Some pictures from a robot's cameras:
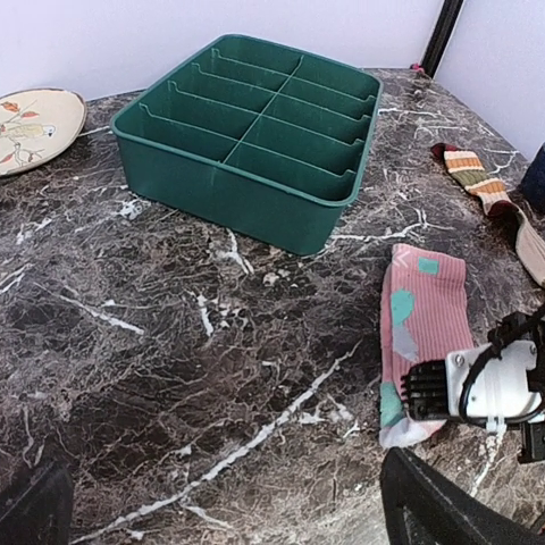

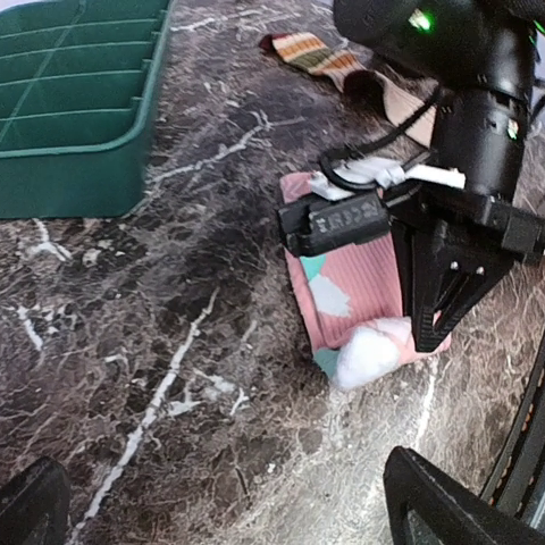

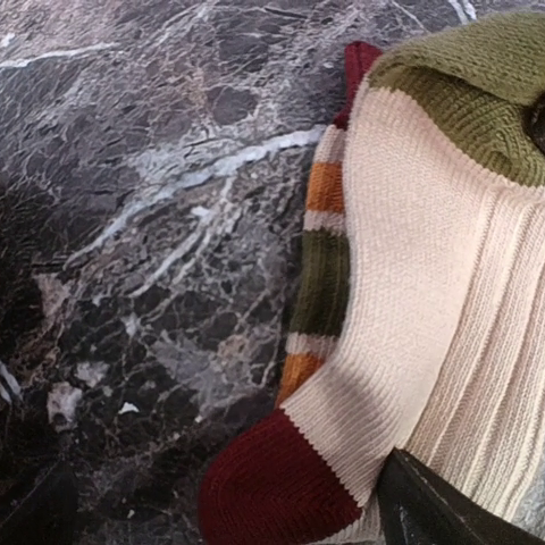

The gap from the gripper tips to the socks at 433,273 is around 7.6 cm.
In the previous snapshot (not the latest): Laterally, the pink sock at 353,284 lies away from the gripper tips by 8.9 cm to the right.
